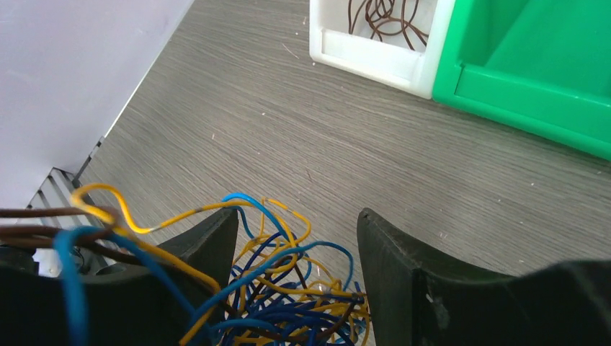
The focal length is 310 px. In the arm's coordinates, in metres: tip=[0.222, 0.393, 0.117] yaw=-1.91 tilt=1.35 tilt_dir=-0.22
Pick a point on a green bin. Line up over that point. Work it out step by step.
Green bin: at (518, 50)
Spot straight below the gripper: (363, 254)
Offset right in the image ≈ 0.133 m
Offset up in the image ≈ 0.132 m
Image right, in the arm's axes = (cos(yaw), sin(yaw)) = (cos(-1.91), sin(-1.91)) = (-0.333, -0.943)
Image up, in the arm's axes = (-sin(yaw), cos(yaw)) = (0.943, -0.333)
Move = offset right · image right + offset up · image up = 0.133 · (-0.333, -0.943) + 0.132 · (0.943, -0.333) = (0.080, -0.169) m
Target = tip + move = (0.222, 0.393) + (0.080, -0.169) = (0.302, 0.224) m
Distance to move = √(0.080² + (-0.169)²) = 0.187 m
Lined up to begin with (within 0.02 m)? 0.187 ≥ 0.02, so no
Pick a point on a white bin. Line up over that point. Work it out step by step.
White bin: at (385, 61)
Spot straight below the gripper: (363, 254)
Offset right in the image ≈ 0.045 m
Offset up in the image ≈ 0.129 m
Image right, in the arm's axes = (cos(yaw), sin(yaw)) = (cos(-1.91), sin(-1.91)) = (-0.333, -0.943)
Image up, in the arm's axes = (-sin(yaw), cos(yaw)) = (0.943, -0.333)
Move = offset right · image right + offset up · image up = 0.045 · (-0.333, -0.943) + 0.129 · (0.943, -0.333) = (0.107, -0.085) m
Target = tip + move = (0.222, 0.393) + (0.107, -0.085) = (0.329, 0.308) m
Distance to move = √(0.107² + (-0.085)²) = 0.137 m
Lined up to begin with (within 0.02 m)? 0.137 ≥ 0.02, so no
